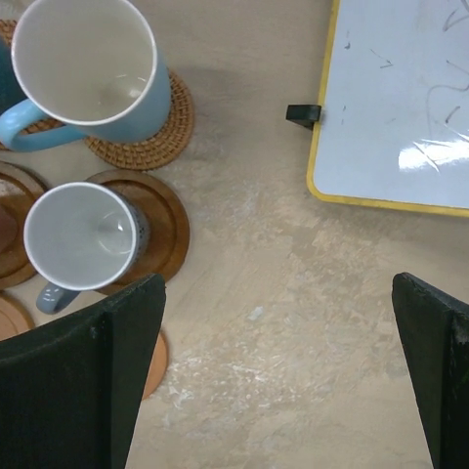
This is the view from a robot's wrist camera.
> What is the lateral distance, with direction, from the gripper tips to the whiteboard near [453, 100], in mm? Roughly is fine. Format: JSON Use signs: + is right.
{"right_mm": 127}
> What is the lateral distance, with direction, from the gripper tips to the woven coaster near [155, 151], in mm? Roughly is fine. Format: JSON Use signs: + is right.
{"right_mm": -107}
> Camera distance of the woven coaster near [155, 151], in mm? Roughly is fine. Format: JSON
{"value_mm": 332}
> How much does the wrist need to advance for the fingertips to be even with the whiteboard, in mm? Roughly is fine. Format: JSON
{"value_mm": 172}
